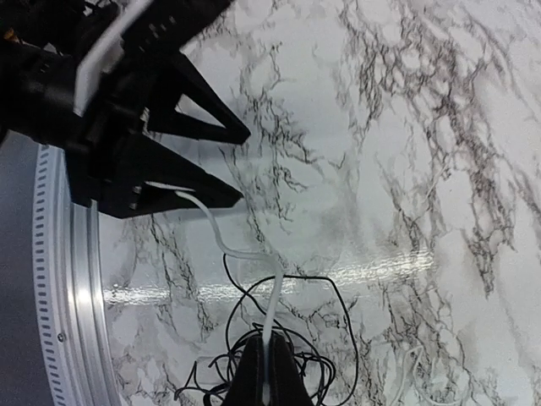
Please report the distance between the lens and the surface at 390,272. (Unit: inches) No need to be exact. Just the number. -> 9
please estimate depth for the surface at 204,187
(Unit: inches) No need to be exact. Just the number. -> 6
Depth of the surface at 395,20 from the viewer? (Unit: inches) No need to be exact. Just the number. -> 11
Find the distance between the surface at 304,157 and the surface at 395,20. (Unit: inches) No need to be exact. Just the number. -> 8
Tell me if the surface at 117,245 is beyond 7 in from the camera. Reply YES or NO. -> YES
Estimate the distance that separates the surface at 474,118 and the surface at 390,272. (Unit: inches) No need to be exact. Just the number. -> 7
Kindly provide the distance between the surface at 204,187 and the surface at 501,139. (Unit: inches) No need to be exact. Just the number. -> 12
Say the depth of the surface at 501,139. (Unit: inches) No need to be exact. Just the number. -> 9
